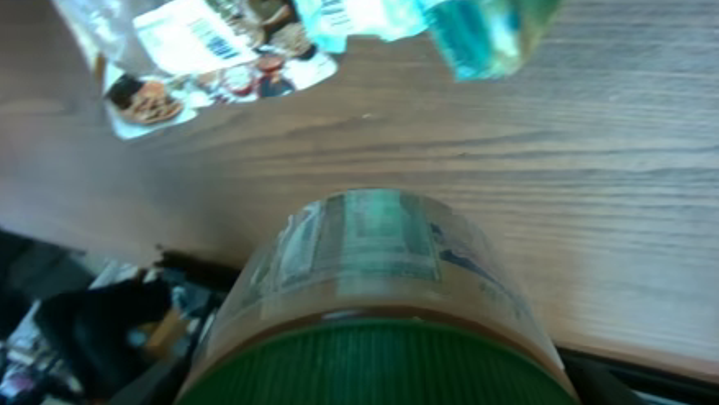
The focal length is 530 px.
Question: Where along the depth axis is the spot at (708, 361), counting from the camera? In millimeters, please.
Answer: I'd say 307 mm.

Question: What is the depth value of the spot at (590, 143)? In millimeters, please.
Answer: Its depth is about 227 mm.

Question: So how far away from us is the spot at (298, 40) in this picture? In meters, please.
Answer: The spot at (298, 40) sits about 0.238 m away.

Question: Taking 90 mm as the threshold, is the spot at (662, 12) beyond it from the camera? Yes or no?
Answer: Yes

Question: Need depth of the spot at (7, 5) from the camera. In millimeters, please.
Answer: I'd say 358 mm.

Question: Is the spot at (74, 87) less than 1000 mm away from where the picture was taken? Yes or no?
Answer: Yes

